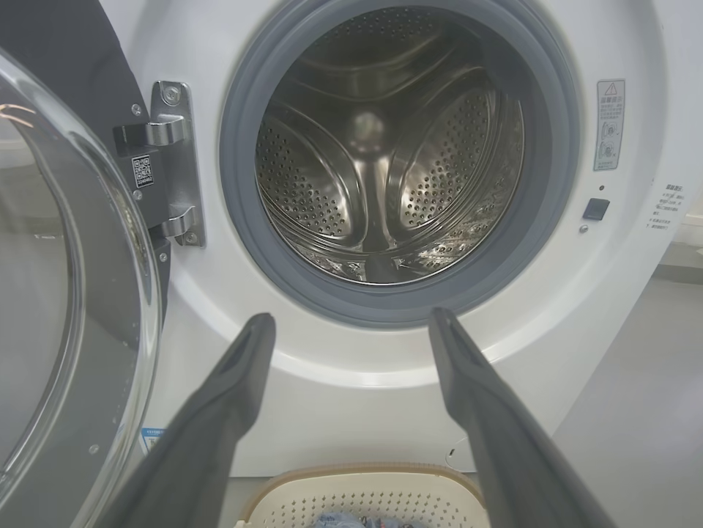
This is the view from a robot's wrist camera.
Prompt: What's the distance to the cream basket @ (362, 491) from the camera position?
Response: About 42.4 cm.

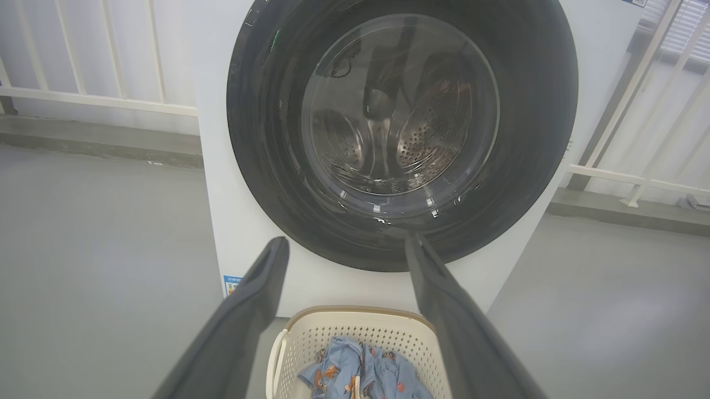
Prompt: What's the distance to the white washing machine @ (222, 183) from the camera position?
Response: About 40.9 cm.

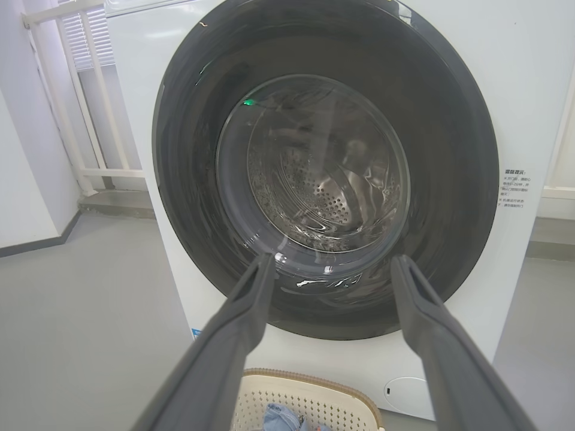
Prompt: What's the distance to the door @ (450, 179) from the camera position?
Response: About 29.3 cm.

